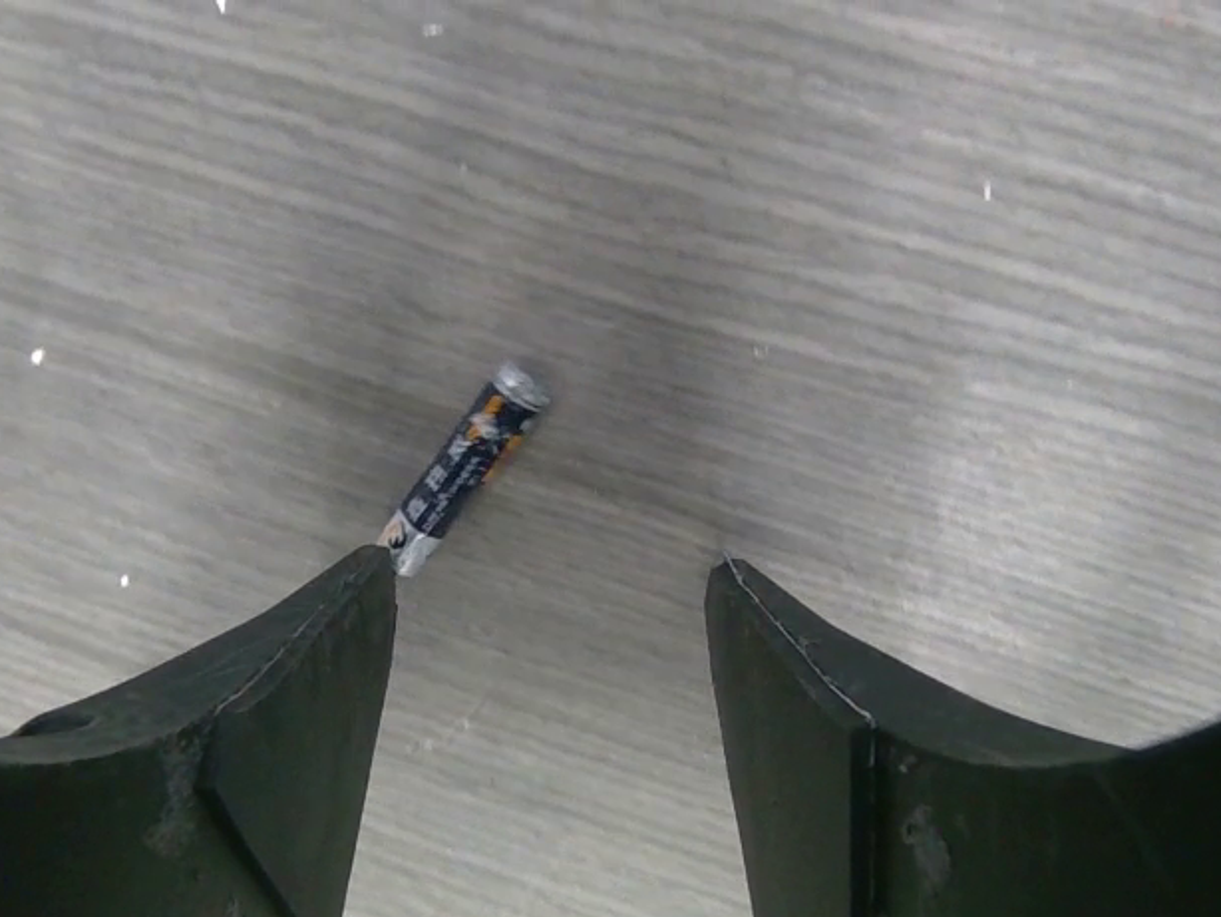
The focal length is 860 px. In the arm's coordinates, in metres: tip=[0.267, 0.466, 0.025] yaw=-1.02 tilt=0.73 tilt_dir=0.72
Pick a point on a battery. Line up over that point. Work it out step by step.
Battery: at (500, 418)
Spot straight below the gripper: (555, 565)
Gap right in the image ≈ -0.008 m
Gap up in the image ≈ 0.027 m
Image right, in the arm's axes = (cos(yaw), sin(yaw)) = (cos(-1.02), sin(-1.02)) = (0.523, -0.852)
Image up, in the arm's axes = (-sin(yaw), cos(yaw)) = (0.852, 0.523)
Move = gap right × image right + gap up × image up = -0.008 × (0.523, -0.852) + 0.027 × (0.852, 0.523) = (0.019, 0.021) m
New position = tip + move = (0.267, 0.466) + (0.019, 0.021) = (0.286, 0.487) m
Length of the move = √(0.019² + 0.021²) = 0.028 m
Lined up already (within 0.02 m)? 0.028 ≥ 0.02, so no
